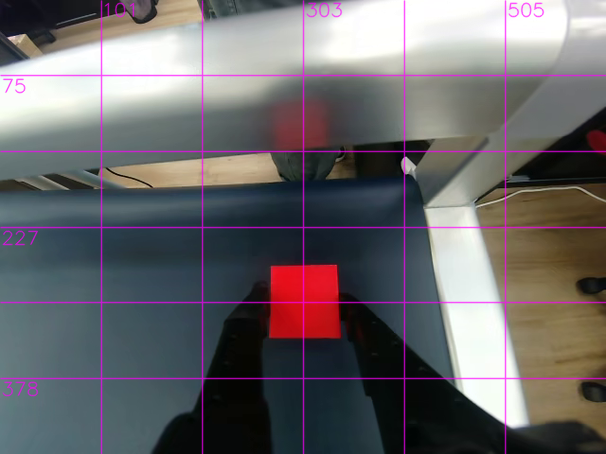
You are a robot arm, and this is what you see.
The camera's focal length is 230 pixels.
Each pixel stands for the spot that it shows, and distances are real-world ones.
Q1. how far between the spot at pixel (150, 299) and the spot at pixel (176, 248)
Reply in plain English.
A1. The estimated distance from the spot at pixel (176, 248) to the spot at pixel (150, 299) is 4.2 cm.

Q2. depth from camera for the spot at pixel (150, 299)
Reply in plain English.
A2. Seen from the camera, the spot at pixel (150, 299) lies at a depth of 17.8 cm.

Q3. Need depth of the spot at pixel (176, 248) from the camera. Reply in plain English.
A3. From the viewpoint of this photo, the spot at pixel (176, 248) is 18.6 cm away.

